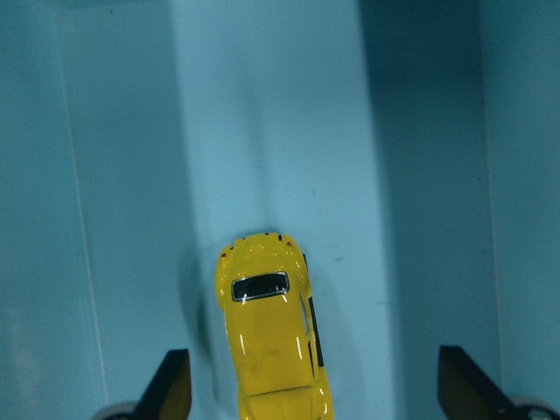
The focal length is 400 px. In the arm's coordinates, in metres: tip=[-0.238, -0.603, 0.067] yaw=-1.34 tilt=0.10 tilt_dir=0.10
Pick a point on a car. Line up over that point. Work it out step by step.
Car: at (263, 286)
Where the gripper would land: (307, 337)
Error right in the image: about -0.020 m
Error up in the image: about 0.024 m
Image right, in the arm's axes = (cos(yaw), sin(yaw)) = (cos(-1.34), sin(-1.34)) = (0.229, -0.973)
Image up, in the arm's axes = (-sin(yaw), cos(yaw)) = (0.973, 0.229)
Move = error right * image right + error up * image up = -0.020 * (0.229, -0.973) + 0.024 * (0.973, 0.229) = (0.019, 0.025) m
Goal = tip + move = (-0.238, -0.603) + (0.019, 0.025) = (-0.219, -0.578) m
Length of the move = sqrt(0.019^2 + 0.025^2) = 0.031 m
Lined up to begin with (within 0.02 m)? 0.031 >= 0.02, so no
